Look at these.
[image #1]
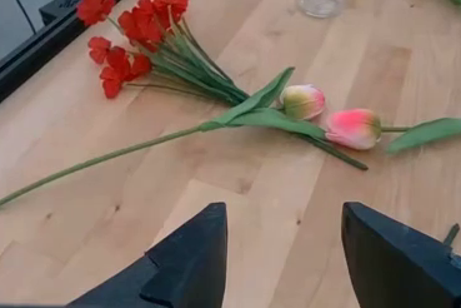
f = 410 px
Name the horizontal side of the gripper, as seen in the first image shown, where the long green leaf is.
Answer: right
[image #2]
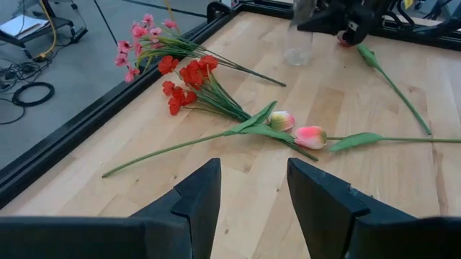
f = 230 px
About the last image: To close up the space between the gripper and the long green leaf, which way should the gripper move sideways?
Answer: right
